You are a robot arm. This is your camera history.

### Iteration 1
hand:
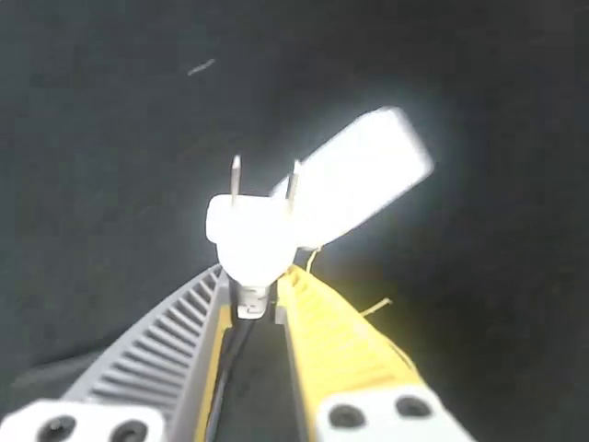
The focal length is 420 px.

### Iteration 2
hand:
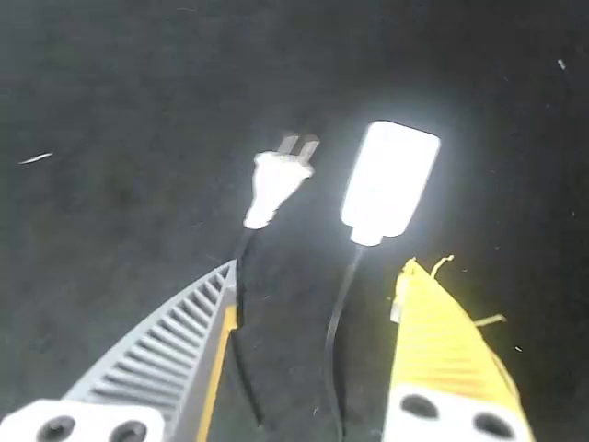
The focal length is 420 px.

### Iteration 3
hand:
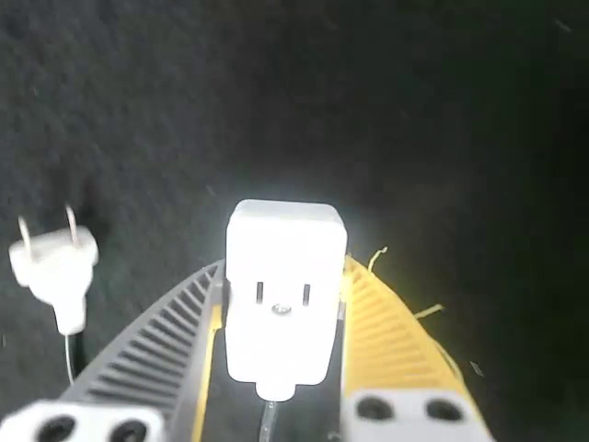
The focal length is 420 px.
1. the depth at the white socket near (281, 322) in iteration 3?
~12 centimeters
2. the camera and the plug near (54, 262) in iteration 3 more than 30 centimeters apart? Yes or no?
no
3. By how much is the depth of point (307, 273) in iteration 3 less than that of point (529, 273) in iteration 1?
7 centimeters
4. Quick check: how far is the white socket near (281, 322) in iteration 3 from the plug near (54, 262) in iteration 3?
~8 centimeters
